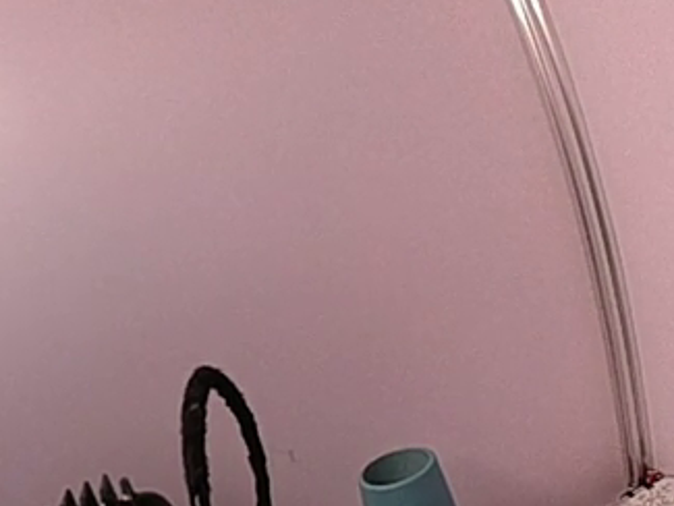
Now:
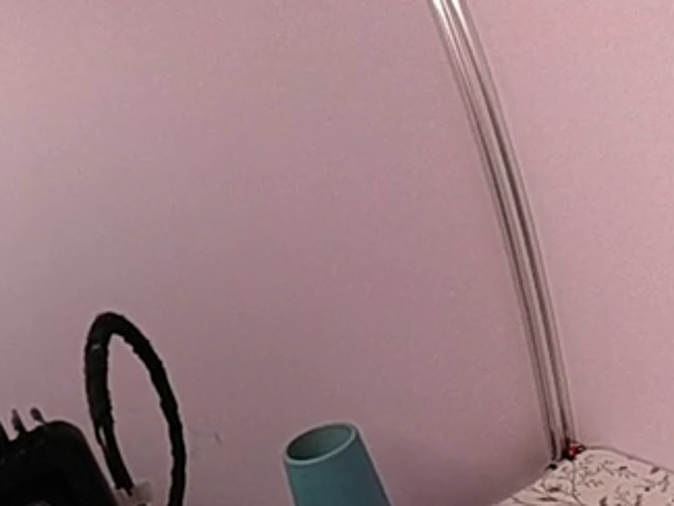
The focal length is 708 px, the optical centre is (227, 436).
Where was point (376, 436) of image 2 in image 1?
[453, 459]
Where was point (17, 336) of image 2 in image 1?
[91, 349]
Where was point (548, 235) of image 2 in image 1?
[632, 256]
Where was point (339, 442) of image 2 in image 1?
[416, 468]
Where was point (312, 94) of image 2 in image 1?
[394, 106]
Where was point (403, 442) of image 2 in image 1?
[480, 465]
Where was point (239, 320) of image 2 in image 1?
[318, 337]
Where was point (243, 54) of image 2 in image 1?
[324, 65]
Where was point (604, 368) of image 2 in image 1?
out of view
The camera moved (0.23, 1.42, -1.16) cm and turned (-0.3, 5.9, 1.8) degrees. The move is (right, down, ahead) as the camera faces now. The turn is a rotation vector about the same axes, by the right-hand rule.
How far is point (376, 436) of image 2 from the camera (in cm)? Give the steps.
In image 1: (453, 459)
Lens distortion: too large to triangulate
Depth by eye ≈ 81.9 cm
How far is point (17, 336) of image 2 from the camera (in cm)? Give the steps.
In image 1: (91, 349)
Lens distortion: too large to triangulate
Depth by eye ≈ 67.3 cm
